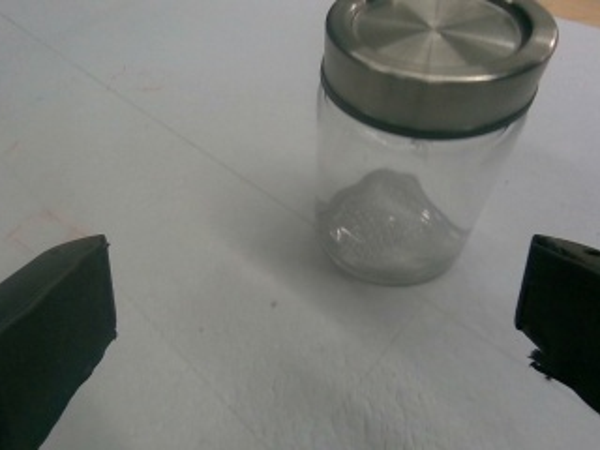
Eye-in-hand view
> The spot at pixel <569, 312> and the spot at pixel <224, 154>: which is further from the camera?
spot at pixel <224, 154>
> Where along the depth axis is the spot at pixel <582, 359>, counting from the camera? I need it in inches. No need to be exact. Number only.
3
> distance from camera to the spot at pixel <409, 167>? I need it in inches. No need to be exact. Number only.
6
